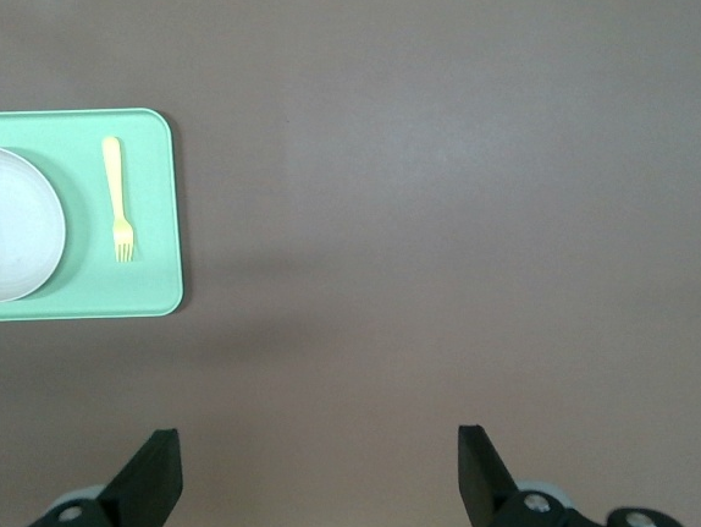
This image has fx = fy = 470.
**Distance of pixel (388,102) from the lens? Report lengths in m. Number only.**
0.59

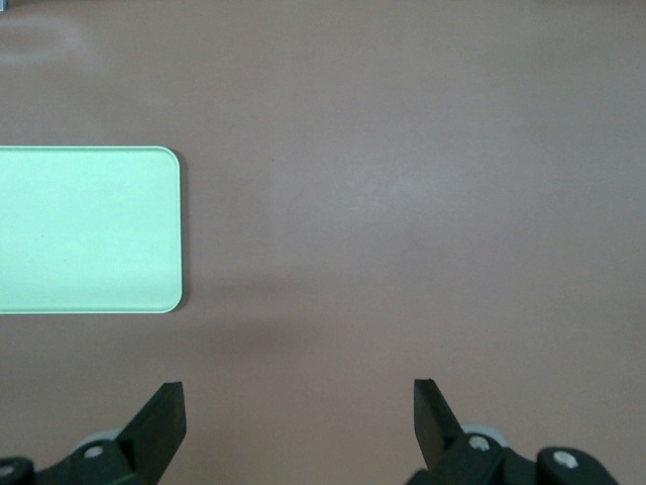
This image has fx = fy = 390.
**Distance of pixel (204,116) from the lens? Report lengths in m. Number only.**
0.62

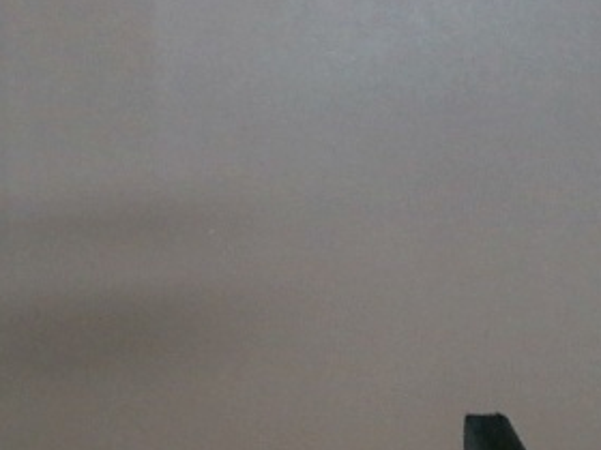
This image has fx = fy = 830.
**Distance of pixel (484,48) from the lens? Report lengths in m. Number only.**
0.63

